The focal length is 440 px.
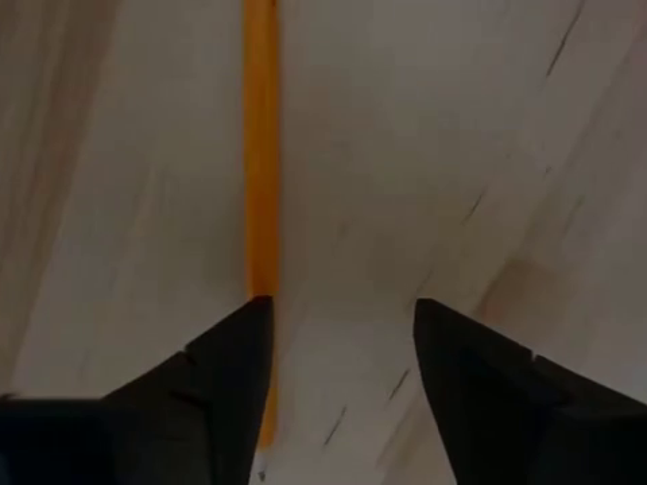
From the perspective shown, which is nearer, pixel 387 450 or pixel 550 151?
pixel 550 151

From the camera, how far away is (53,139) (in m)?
0.101

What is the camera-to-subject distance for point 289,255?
4.27 inches

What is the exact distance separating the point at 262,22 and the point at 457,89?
45 millimetres

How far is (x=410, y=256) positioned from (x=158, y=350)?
2.80 inches

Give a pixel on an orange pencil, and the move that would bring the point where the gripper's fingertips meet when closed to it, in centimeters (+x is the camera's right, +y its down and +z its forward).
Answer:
(262, 150), offset (-2.1, -4.1, -0.9)

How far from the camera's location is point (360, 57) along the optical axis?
0.097m

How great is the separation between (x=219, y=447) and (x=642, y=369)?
0.113 metres

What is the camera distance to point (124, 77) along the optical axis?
0.321 ft

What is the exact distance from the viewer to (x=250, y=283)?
0.110 meters

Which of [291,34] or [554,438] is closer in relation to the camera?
[554,438]

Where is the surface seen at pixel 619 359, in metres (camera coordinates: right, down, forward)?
(0.078, 0.031, 0.115)

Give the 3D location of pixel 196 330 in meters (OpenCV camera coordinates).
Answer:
(-0.034, 0.023, 0.114)

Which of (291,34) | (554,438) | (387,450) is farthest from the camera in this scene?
(387,450)

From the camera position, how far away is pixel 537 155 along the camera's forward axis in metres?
0.102

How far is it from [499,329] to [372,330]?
0.033 meters

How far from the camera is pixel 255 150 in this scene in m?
0.101

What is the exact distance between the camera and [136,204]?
0.346 ft
